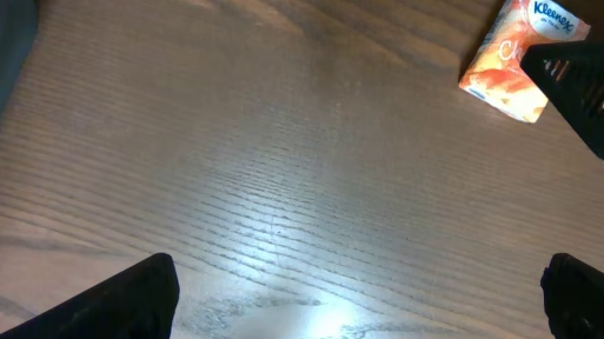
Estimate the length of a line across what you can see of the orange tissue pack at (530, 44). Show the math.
True span ≈ 7.4 cm
Opposite edges: (496, 106), (555, 2)
Apparent span = √((555 - 496)² + (106 - 2)²) = 120 px
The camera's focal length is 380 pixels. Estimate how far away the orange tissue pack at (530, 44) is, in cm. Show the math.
Distance from the camera = focal length · true span / apparent span = 380 · 7.4 / 120 = 23.4 cm
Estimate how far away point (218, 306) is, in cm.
27.3
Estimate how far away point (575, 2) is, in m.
0.273
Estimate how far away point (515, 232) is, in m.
0.286
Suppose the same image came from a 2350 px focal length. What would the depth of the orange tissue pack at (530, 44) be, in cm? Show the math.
Distance from the camera = focal length · true span / apparent span = 2350 · 7.4 / 120 = 144.9 cm
